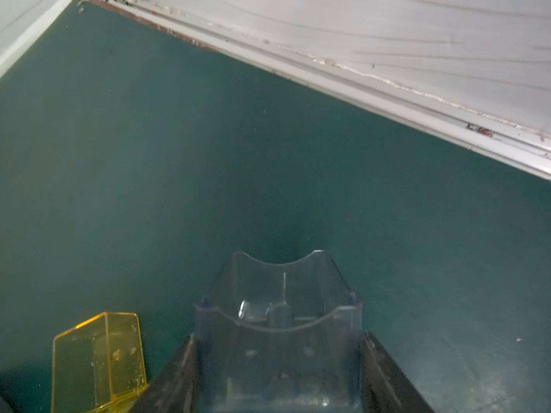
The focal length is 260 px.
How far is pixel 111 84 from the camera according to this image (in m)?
0.301

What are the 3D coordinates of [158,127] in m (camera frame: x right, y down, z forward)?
(-0.118, -0.076, 0.264)

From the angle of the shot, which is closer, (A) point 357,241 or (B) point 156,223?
(A) point 357,241

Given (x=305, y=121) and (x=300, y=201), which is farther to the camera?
(x=305, y=121)

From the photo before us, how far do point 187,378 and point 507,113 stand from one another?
305mm

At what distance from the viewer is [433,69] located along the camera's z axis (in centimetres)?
23.6

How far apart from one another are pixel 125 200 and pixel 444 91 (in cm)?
31.5

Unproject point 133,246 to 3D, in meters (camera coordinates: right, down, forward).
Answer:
(-0.122, 0.032, 0.227)

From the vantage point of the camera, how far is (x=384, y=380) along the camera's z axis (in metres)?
0.076

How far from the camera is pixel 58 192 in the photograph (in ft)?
0.874

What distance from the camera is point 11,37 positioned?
354 mm

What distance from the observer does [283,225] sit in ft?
0.665

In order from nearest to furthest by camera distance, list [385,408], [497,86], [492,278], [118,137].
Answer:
1. [385,408]
2. [492,278]
3. [497,86]
4. [118,137]

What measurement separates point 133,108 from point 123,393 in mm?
243

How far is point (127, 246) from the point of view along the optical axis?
0.750ft

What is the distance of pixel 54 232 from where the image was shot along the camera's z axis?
252 mm

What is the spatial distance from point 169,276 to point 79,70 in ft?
0.932

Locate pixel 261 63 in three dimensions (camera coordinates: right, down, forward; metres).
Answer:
(-0.014, -0.135, 0.262)

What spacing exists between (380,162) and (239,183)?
114 millimetres

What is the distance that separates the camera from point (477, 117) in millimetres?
239

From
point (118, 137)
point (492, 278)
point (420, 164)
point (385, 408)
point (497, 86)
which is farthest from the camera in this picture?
point (118, 137)

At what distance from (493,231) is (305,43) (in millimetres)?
248
